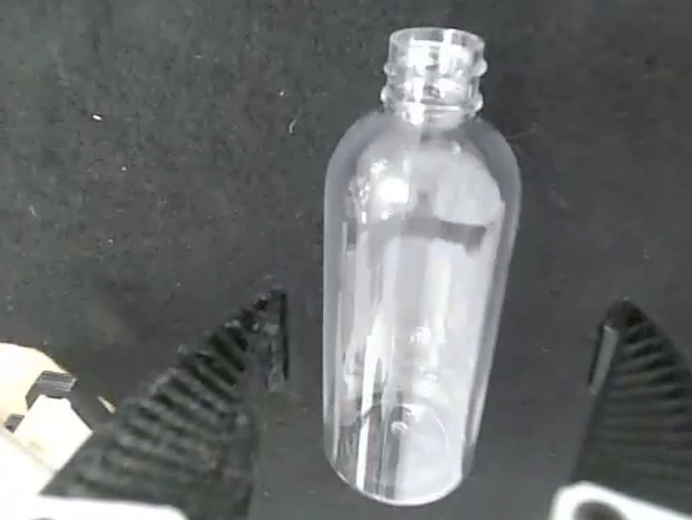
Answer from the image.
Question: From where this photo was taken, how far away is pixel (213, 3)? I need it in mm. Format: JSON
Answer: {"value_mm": 137}

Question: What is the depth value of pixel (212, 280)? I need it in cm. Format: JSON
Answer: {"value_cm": 17.6}

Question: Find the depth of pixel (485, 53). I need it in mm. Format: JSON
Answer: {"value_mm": 136}

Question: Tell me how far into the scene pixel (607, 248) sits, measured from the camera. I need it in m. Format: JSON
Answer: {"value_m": 0.157}

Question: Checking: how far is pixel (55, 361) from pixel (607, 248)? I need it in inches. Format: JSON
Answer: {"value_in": 6.6}

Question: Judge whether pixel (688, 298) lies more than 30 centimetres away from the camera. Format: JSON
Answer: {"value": false}

